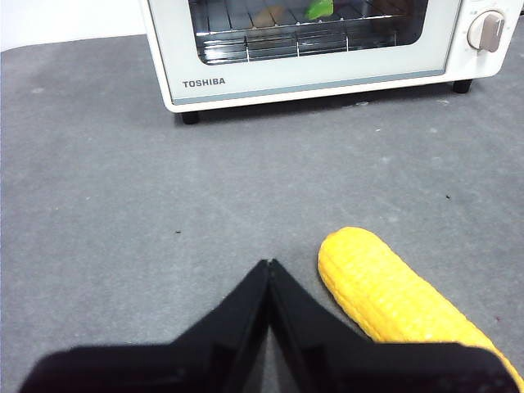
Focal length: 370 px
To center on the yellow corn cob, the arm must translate right.
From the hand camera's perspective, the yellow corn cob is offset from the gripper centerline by 45 mm down.
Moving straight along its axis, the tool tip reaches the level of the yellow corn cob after 50 mm.
